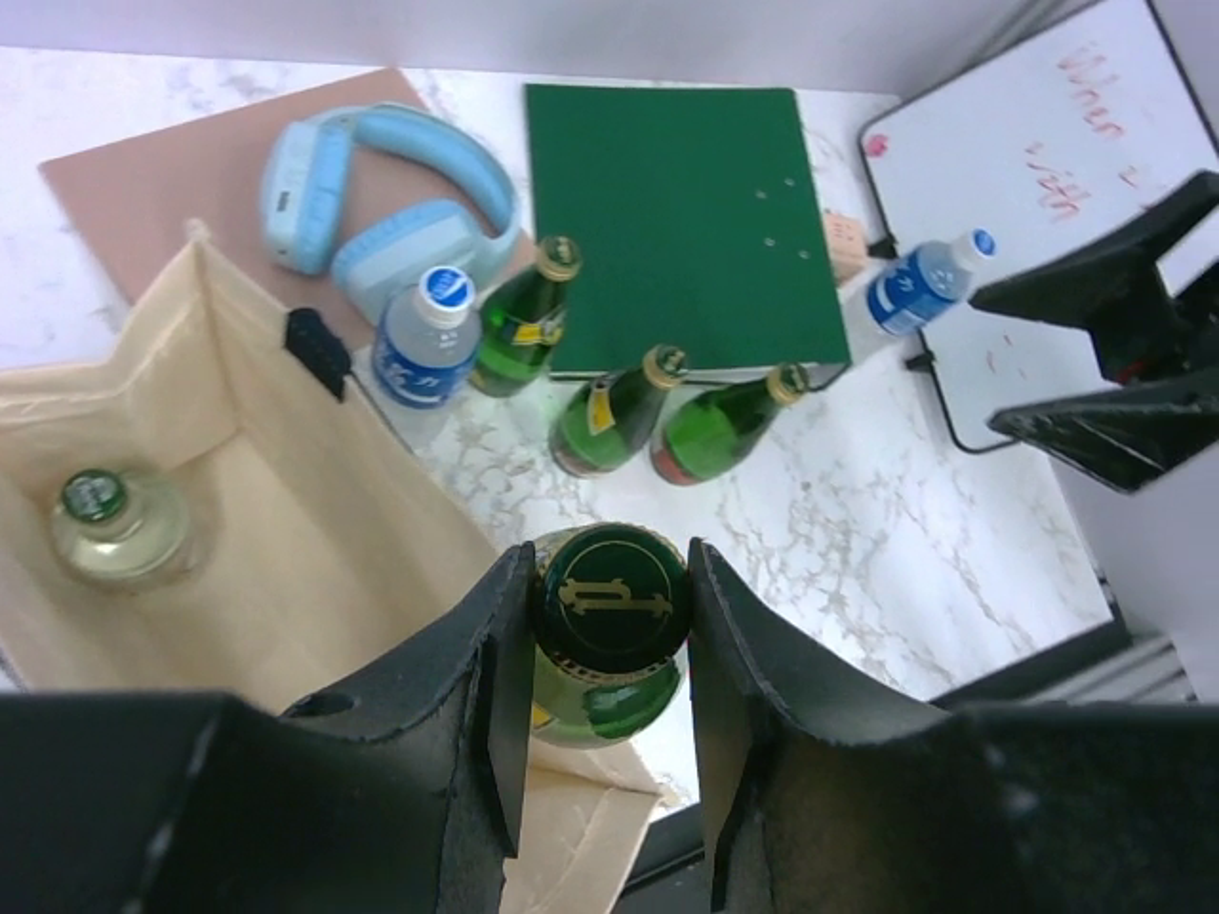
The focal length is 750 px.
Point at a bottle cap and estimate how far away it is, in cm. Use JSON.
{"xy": [612, 614], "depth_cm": 12.1}
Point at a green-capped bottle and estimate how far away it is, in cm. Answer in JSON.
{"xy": [717, 429], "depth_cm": 58.2}
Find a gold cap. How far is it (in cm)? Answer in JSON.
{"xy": [560, 258], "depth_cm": 47.8}
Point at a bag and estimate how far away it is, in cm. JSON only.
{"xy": [339, 551], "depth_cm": 54.1}
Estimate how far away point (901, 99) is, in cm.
97.2
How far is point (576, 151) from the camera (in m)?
0.723
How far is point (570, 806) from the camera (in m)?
0.366
